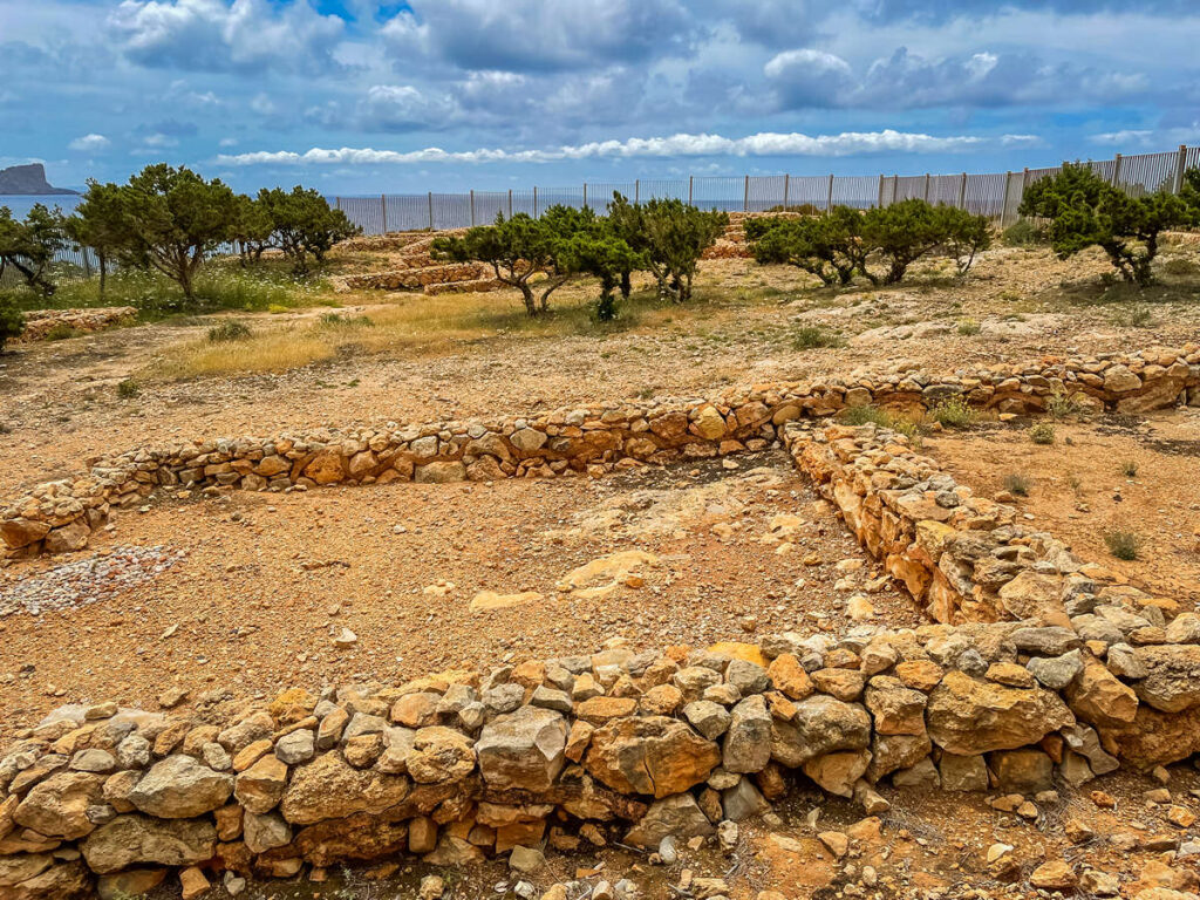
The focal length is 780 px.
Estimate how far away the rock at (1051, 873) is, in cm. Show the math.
Edge pixels: (1029, 877), (1077, 878)
True size ≈ 16.7 cm
Apparent size = √((1077 − 1029)² + (878 − 877)²) = 48 px
Distance from the camera = focal length × true size / apparent size = 780 × 16.7 / 48 = 271.4 cm
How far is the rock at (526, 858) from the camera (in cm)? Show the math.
Edge pixels: (508, 860), (545, 860)
True size ≈ 14.8 cm
Apparent size = 545 − 508 = 37 px
Distance from the camera = focal length × true size / apparent size = 780 × 14.8 / 37 = 312.0 cm
